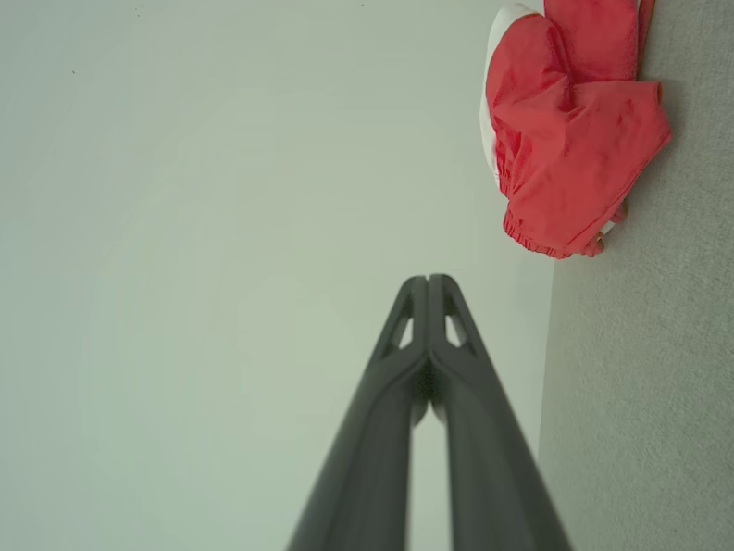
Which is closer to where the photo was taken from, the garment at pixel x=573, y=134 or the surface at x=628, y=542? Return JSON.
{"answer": "garment at pixel x=573, y=134"}
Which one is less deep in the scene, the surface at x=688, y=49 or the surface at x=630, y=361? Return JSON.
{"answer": "surface at x=688, y=49"}
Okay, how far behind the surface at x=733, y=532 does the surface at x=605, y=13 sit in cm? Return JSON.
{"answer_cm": 3.7}
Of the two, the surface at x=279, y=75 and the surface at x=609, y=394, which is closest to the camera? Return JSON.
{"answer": "surface at x=609, y=394"}
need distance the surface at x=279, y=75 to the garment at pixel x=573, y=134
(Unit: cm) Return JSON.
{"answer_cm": 39.7}
